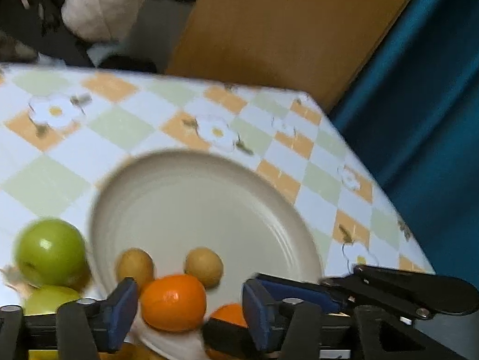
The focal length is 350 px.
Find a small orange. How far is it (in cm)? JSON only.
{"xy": [174, 301], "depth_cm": 20.7}
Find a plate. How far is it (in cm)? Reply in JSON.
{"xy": [167, 203], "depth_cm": 29.0}
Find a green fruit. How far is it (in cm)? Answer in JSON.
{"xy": [51, 249], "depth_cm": 19.1}
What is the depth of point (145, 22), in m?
1.074
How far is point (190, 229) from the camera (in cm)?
28.5
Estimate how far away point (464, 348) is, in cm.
11.6
